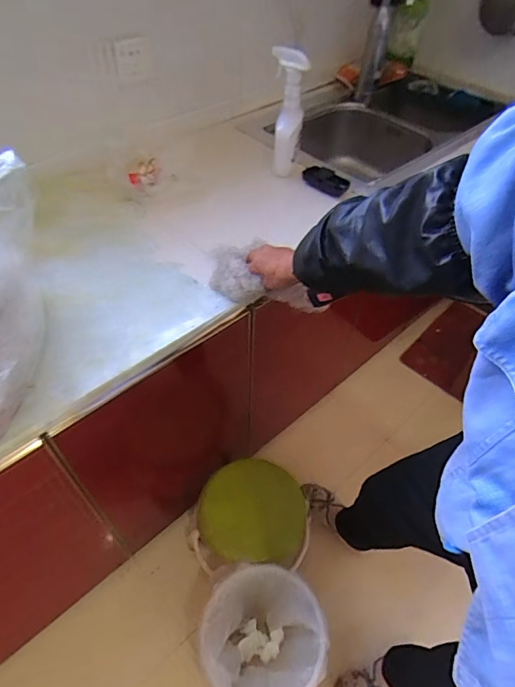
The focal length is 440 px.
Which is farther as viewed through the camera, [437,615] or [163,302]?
[437,615]

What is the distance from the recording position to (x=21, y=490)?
27.06 inches

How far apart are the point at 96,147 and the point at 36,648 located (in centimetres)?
117.3

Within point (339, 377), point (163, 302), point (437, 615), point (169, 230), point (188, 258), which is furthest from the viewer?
point (339, 377)

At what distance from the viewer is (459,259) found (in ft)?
1.158

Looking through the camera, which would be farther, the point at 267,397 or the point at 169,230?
the point at 267,397

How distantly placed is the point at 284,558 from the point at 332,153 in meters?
1.250

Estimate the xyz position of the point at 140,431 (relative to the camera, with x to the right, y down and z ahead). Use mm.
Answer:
(-305, 231, 1145)

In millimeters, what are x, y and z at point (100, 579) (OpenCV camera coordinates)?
(-393, 591, 1097)

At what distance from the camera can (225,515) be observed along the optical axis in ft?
3.461

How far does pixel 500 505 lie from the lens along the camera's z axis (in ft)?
1.003

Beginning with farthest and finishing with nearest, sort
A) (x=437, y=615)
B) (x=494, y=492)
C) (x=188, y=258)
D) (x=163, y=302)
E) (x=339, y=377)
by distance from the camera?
(x=339, y=377), (x=437, y=615), (x=188, y=258), (x=163, y=302), (x=494, y=492)

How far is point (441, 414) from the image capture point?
59.15 inches

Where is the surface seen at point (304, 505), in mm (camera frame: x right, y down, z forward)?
(124, 430, 1164)

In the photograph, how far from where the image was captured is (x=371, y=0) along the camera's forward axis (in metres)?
1.289

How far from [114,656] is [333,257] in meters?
1.111

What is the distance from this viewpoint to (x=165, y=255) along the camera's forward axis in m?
0.856

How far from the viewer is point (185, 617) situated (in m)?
1.140

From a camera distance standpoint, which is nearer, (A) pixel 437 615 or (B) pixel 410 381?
(A) pixel 437 615

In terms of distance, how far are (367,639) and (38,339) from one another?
1.026m

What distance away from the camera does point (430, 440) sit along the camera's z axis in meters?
1.468

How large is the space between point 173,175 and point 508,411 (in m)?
0.831

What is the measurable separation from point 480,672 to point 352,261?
408mm
